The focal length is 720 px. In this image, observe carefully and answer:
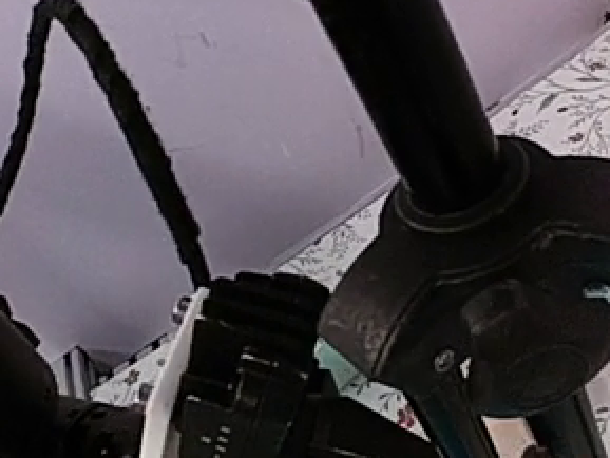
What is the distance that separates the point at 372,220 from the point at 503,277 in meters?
0.55

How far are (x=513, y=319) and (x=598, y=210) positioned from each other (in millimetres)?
28

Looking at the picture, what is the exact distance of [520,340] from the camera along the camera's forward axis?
104 millimetres

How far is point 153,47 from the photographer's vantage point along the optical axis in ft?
2.04

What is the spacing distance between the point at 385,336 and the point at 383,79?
1.72 inches

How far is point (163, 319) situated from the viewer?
2.524ft

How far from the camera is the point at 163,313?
764mm

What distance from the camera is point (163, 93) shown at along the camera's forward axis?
2.122ft

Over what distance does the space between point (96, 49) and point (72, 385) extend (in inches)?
23.81

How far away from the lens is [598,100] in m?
0.62

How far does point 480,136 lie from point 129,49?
0.55m

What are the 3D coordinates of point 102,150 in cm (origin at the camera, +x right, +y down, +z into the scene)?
(-19.0, -7.0, 65.4)

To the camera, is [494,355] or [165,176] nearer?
[494,355]

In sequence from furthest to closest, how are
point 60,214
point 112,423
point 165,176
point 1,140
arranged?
point 60,214, point 1,140, point 112,423, point 165,176

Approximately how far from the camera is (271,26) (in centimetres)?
65.0

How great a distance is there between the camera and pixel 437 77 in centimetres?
11.0

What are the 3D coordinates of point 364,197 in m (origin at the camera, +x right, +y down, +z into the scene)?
(0.064, -0.034, 0.776)

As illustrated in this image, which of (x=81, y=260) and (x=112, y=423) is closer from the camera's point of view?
(x=112, y=423)

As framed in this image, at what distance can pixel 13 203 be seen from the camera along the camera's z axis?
2.129 ft

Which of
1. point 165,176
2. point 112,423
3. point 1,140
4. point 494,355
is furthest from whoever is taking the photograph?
point 1,140

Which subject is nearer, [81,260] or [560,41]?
[81,260]

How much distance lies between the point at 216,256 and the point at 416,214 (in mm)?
635

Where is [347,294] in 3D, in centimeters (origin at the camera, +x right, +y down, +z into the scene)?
(0.8, 1.2, 13.4)
